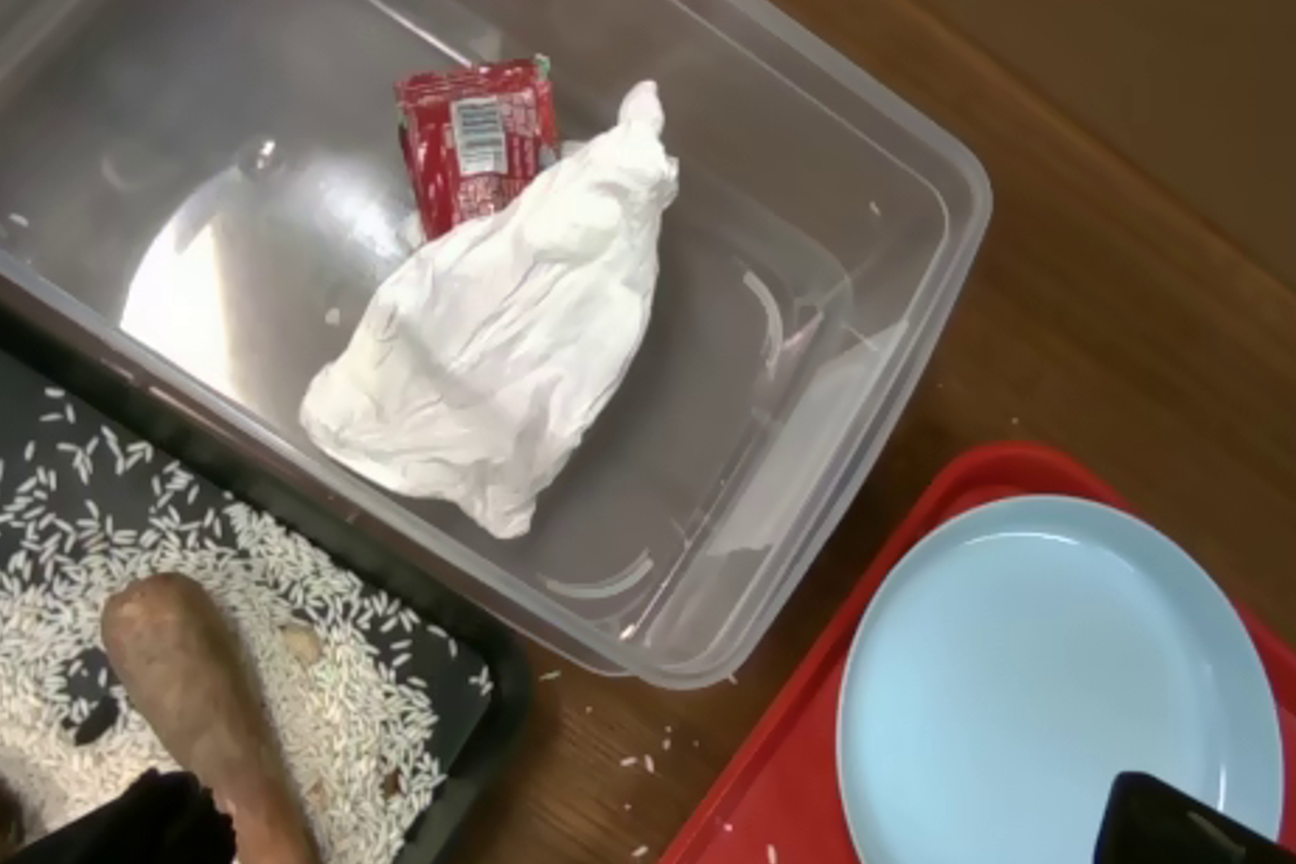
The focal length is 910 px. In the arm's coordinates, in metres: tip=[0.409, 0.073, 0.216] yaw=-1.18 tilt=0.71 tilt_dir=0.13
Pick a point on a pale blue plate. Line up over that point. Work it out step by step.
Pale blue plate: pixel (1056, 736)
Where the gripper would land: (517, 740)
Offset right in the image ~ 0.205 m
Offset up in the image ~ 0.001 m
Image right, in the arm's axes = (cos(yaw), sin(yaw)) = (cos(-1.18), sin(-1.18)) = (0.381, -0.925)
Image up, in the arm's axes = (-sin(yaw), cos(yaw)) = (0.925, 0.381)
Move = offset right * image right + offset up * image up = 0.205 * (0.381, -0.925) + 0.001 * (0.925, 0.381) = (0.079, -0.189) m
Goal = tip + move = (0.409, 0.073) + (0.079, -0.189) = (0.488, -0.116) m
Length of the move = sqrt(0.079**2 + (-0.189)**2) = 0.205 m
Lined up before the move (within 0.02 m)? 0.205 >= 0.02, so no
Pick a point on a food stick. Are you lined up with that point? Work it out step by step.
Food stick: pixel (214, 736)
Where the gripper would land: (517, 740)
Offset right in the image ~ -0.090 m
Offset up in the image ~ 0.001 m
Image right, in the arm's axes = (cos(yaw), sin(yaw)) = (cos(-1.18), sin(-1.18)) = (0.381, -0.925)
Image up, in the arm's axes = (-sin(yaw), cos(yaw)) = (0.925, 0.381)
Move = offset right * image right + offset up * image up = -0.090 * (0.381, -0.925) + 0.001 * (0.925, 0.381) = (-0.033, 0.084) m
Goal = tip + move = (0.409, 0.073) + (-0.033, 0.084) = (0.376, 0.157) m
Length of the move = sqrt((-0.033)**2 + 0.084**2) = 0.090 m
Lined up (within 0.02 m)? 0.090 >= 0.02, so no
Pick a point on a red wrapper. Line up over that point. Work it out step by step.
Red wrapper: pixel (475, 119)
Where the gripper would land: (517, 740)
Offset right in the image ~ -0.025 m
Offset up in the image ~ 0.212 m
Image right, in the arm's axes = (cos(yaw), sin(yaw)) = (cos(-1.18), sin(-1.18)) = (0.381, -0.925)
Image up, in the arm's axes = (-sin(yaw), cos(yaw)) = (0.925, 0.381)
Move = offset right * image right + offset up * image up = -0.025 * (0.381, -0.925) + 0.212 * (0.925, 0.381) = (0.187, 0.104) m
Goal = tip + move = (0.409, 0.073) + (0.187, 0.104) = (0.596, 0.177) m
Length of the move = sqrt(0.187**2 + 0.104**2) = 0.214 m
Lined up before the move (within 0.02 m)? 0.214 >= 0.02, so no
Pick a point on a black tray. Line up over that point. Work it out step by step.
Black tray: pixel (467, 691)
Where the gripper would land: (517, 740)
Offset right in the image ~ -0.017 m
Offset up in the image ~ 0.016 m
Image right, in the arm's axes = (cos(yaw), sin(yaw)) = (cos(-1.18), sin(-1.18)) = (0.381, -0.925)
Image up, in the arm's axes = (-sin(yaw), cos(yaw)) = (0.925, 0.381)
Move = offset right * image right + offset up * image up = -0.017 * (0.381, -0.925) + 0.016 * (0.925, 0.381) = (0.008, 0.022) m
Goal = tip + move = (0.409, 0.073) + (0.008, 0.022) = (0.417, 0.095) m
Length of the move = sqrt(0.008**2 + 0.022**2) = 0.023 m
Lined up before the move (within 0.02 m)? 0.023 >= 0.02, so no
